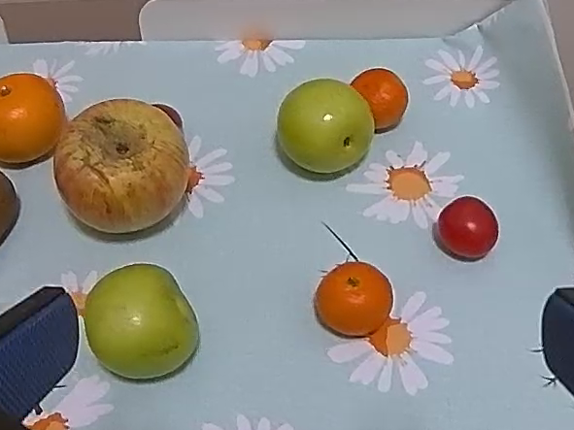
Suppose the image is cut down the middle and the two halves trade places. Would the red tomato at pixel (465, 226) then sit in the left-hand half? Yes.
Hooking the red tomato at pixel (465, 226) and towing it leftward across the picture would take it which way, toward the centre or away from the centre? Toward the centre.
